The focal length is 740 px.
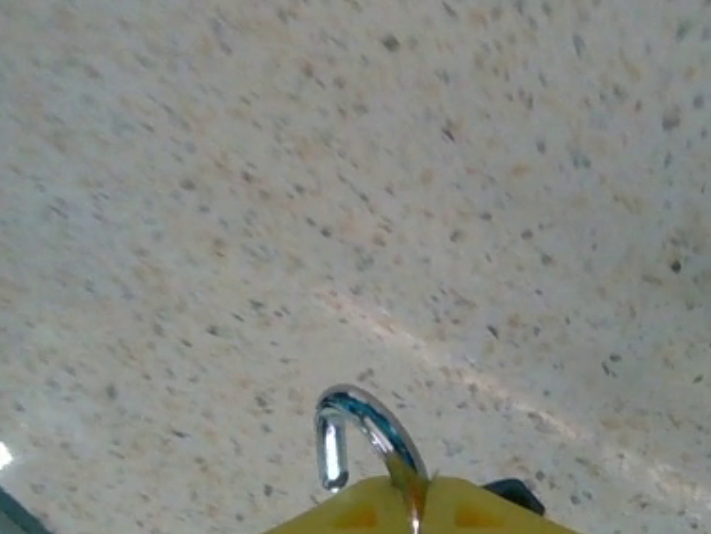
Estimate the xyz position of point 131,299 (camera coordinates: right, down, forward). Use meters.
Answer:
(-0.064, 0.009, 0.218)

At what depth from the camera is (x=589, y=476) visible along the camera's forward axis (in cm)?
15.1

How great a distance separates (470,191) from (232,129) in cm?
6.7

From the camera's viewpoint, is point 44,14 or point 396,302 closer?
point 396,302

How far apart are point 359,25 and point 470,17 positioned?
2.7 cm

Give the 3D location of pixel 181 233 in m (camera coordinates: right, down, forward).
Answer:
(-0.047, -0.009, 0.203)

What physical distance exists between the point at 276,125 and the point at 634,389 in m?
0.102

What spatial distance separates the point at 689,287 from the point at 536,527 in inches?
3.04

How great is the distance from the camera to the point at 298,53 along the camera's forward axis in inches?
6.89

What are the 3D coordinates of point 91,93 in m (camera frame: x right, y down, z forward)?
(-0.075, -0.050, 0.215)

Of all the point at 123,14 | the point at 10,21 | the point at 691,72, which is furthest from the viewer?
the point at 10,21

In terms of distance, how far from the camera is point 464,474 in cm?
16.7

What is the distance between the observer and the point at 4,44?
233 mm

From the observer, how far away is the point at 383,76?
0.164m

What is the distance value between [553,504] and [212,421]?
9.6 cm

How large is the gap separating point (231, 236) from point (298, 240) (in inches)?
0.86

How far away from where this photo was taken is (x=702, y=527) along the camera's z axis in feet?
0.460

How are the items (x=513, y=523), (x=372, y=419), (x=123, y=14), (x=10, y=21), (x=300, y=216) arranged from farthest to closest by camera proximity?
(x=10, y=21) > (x=123, y=14) > (x=300, y=216) > (x=372, y=419) > (x=513, y=523)

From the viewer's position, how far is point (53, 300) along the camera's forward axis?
0.237m

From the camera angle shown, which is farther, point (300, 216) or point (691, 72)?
point (300, 216)

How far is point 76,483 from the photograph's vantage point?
0.244 metres

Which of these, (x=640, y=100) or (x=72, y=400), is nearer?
(x=640, y=100)

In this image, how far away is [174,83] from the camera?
19.8 centimetres
